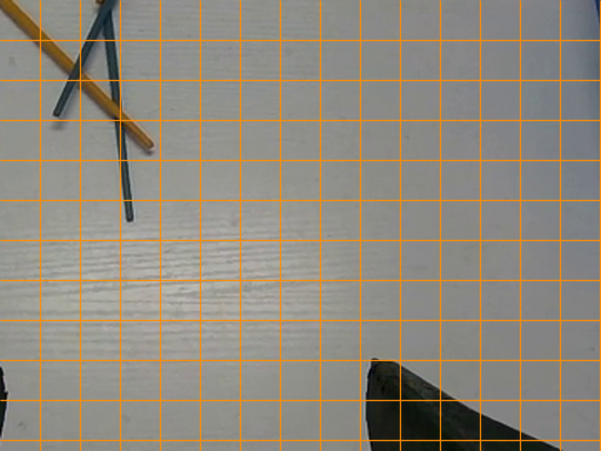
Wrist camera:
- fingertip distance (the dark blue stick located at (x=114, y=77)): 28.3 centimeters
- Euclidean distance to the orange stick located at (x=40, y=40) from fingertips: 30.2 centimeters
